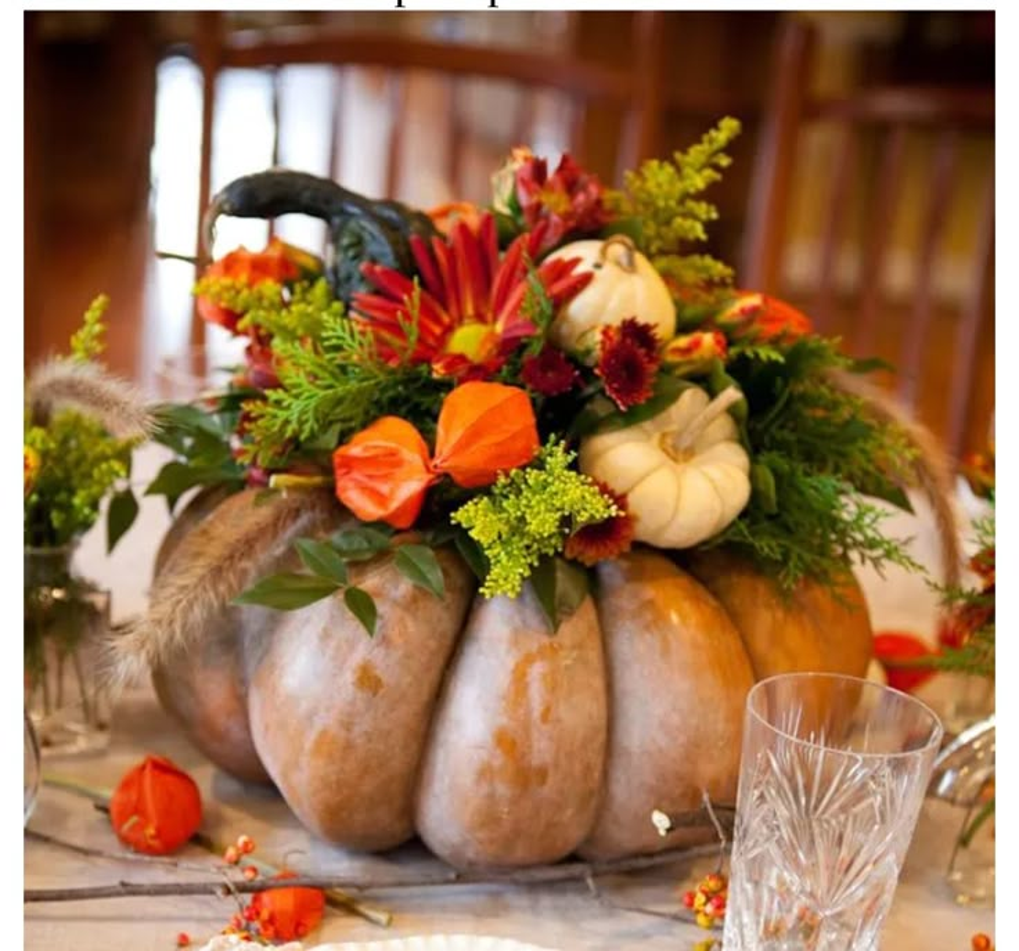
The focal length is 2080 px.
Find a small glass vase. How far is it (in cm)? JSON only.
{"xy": [64, 655], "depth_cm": 97.7}
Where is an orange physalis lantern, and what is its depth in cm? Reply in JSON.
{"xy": [485, 433], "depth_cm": 83.4}
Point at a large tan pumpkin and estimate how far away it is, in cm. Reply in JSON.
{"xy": [488, 696], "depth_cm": 84.1}
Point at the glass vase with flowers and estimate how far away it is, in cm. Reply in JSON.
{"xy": [57, 522], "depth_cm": 95.5}
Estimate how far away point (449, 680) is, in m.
0.86
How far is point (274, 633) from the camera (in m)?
0.88
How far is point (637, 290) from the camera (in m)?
0.90
